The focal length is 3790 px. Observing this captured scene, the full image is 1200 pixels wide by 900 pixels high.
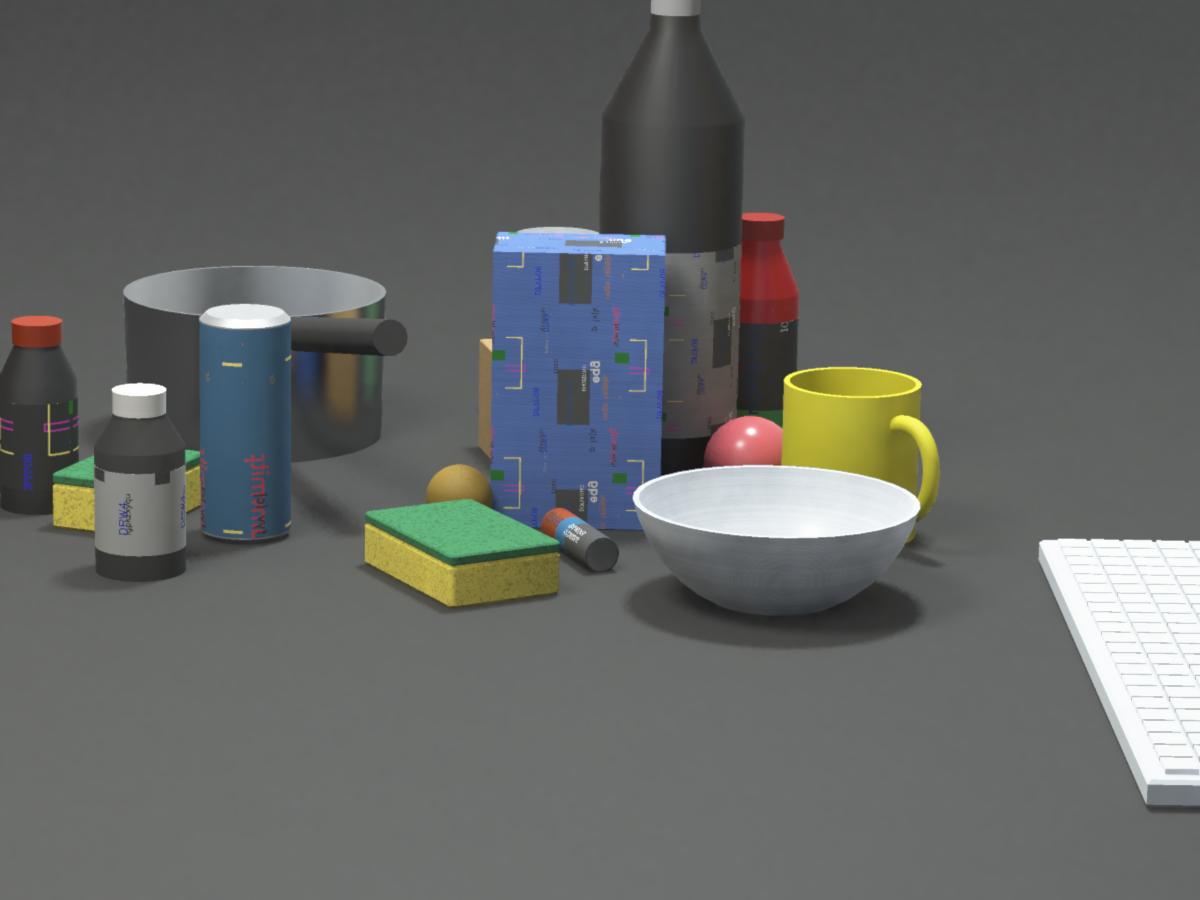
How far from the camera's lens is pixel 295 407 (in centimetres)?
239.7

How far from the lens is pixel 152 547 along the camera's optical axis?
6.979 feet

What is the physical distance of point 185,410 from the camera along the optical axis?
7.873 ft

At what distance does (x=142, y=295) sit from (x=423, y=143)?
1177mm

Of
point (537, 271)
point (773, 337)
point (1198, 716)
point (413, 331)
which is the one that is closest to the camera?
point (1198, 716)

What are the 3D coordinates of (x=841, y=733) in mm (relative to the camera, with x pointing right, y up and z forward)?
(120, -141, 1888)

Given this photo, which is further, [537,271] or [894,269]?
[894,269]

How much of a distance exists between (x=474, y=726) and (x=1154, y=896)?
14.97 inches

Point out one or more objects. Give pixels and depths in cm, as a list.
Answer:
- battery [580, 540]: 217.1 cm
- can [245, 423]: 219.0 cm

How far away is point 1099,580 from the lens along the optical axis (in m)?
2.109

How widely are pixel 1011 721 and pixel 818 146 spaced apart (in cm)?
180.8

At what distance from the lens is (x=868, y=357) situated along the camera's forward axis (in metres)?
2.742

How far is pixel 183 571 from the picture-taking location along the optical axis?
214.9 cm

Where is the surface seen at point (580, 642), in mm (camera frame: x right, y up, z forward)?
(-10, -103, 2032)

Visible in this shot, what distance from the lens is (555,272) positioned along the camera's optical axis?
2.222 m

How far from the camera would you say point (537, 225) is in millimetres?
3229

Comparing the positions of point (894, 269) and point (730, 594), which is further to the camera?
point (894, 269)

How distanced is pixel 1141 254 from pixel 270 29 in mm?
1555
